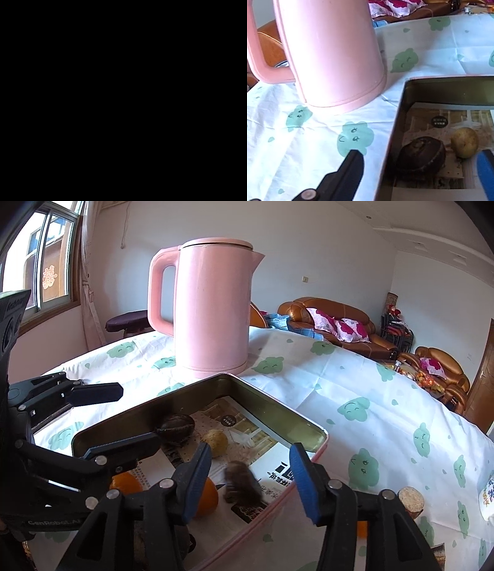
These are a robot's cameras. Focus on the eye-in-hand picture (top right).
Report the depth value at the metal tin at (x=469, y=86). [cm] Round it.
21
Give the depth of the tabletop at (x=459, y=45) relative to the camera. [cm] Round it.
34
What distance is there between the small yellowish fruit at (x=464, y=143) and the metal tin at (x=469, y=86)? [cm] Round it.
8
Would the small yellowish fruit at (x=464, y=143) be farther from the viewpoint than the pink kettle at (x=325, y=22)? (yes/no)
no
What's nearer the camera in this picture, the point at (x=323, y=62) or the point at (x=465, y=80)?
point at (x=465, y=80)
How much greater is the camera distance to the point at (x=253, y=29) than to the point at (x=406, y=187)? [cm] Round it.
7
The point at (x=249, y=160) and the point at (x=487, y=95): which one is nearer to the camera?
point at (x=487, y=95)
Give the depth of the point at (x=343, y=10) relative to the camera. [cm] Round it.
23
